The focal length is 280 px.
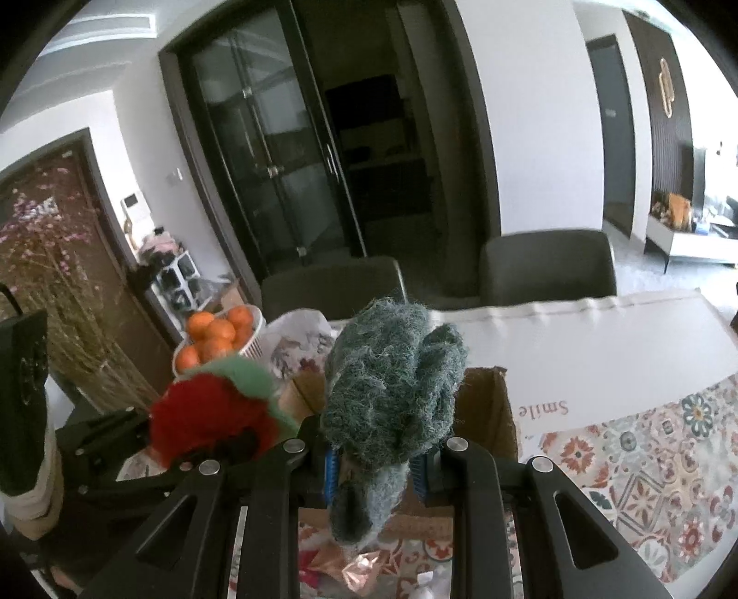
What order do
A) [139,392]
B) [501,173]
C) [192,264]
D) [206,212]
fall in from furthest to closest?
1. [192,264]
2. [206,212]
3. [501,173]
4. [139,392]

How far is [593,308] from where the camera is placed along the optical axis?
46.4 cm

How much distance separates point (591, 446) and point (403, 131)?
303.3cm

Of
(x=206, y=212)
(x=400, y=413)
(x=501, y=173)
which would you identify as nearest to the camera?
(x=400, y=413)

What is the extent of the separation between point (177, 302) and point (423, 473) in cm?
202.9

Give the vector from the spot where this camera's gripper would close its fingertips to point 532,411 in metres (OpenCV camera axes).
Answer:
(0.231, 0.101, 0.222)

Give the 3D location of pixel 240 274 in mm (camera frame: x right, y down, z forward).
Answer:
(-841, -273, 1650)

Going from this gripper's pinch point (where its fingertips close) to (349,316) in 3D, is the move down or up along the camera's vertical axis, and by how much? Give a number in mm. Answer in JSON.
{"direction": "up", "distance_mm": 38}

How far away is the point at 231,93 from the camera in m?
1.04

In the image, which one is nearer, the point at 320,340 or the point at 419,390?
the point at 419,390

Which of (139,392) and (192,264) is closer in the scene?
(139,392)

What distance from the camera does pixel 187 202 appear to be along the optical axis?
4.484 ft

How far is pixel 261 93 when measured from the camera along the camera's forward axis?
1047mm

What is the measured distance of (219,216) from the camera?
4.738 ft

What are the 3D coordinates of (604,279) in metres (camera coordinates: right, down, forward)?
(0.556, -0.092, 0.515)

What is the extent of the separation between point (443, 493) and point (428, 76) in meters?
1.56

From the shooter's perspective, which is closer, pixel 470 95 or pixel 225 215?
pixel 470 95

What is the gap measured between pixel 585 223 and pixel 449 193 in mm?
755

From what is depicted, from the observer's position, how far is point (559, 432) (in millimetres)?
310

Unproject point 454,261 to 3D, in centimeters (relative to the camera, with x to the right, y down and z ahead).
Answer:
(47.6, -32.8, 161.4)

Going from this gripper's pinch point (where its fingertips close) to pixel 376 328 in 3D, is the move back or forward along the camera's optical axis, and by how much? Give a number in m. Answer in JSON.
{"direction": "back", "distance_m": 0.030}

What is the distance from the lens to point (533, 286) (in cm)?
56.0

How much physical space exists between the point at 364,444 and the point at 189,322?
68.7 cm

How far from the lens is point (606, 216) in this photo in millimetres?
2259

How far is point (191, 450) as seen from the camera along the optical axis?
106mm

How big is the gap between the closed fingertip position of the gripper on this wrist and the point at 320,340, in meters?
0.38

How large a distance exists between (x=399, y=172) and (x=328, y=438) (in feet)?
9.26
